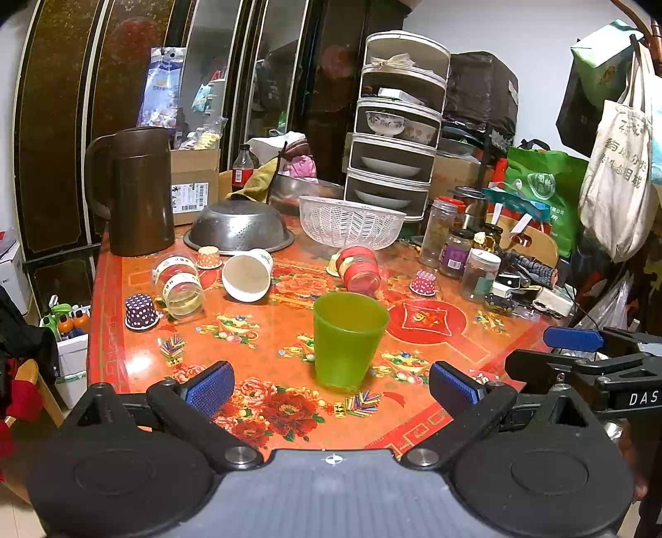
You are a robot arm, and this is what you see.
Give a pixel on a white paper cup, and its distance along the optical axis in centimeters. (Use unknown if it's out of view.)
(246, 275), 42 cm
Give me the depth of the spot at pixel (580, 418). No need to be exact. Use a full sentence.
The spot at pixel (580, 418) is at a depth of 7 cm.
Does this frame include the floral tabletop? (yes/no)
yes
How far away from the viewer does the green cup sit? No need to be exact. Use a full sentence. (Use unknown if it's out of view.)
In camera coordinates, the green cup has a depth of 27 cm.
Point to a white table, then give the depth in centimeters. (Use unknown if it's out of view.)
unknown
